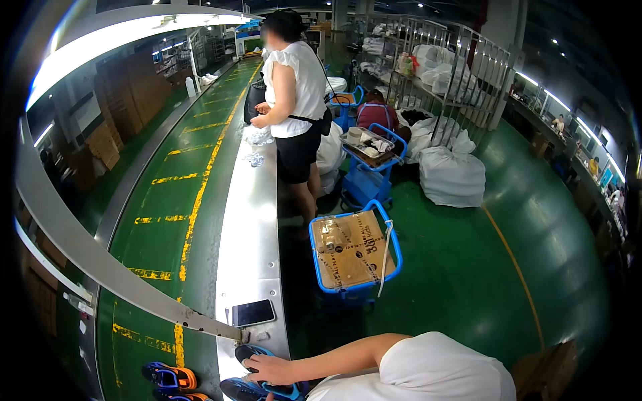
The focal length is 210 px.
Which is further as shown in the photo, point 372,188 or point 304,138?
point 372,188

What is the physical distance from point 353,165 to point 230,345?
1524mm

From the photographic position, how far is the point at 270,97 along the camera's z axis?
90.5cm

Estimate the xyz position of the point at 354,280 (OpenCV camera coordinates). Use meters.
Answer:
(0.107, 0.350, 0.777)

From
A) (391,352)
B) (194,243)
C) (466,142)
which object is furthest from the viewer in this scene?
(466,142)

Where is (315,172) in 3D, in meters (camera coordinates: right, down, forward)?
(-0.081, -0.148, 1.405)

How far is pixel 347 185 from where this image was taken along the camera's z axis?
175.5cm

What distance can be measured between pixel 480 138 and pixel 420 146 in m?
0.98

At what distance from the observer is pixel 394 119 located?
184.5 centimetres

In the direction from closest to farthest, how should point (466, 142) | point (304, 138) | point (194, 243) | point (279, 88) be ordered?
point (194, 243), point (279, 88), point (304, 138), point (466, 142)

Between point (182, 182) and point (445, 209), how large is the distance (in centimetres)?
225.9

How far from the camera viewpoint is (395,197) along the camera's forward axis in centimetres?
193.4

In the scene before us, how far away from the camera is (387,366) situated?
197 mm

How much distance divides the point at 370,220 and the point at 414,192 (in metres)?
1.19

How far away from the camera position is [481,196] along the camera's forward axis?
5.628 feet

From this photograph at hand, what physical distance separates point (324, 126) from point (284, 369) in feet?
3.55

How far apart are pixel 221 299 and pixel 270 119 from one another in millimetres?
822

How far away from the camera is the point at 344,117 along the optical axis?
6.534ft

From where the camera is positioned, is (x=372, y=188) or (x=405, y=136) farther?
(x=405, y=136)

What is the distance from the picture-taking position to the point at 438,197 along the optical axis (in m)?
1.77

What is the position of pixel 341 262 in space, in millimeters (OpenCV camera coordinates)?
(57, 286, 830)

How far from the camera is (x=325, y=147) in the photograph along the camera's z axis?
5.236ft

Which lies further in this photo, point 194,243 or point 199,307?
point 194,243
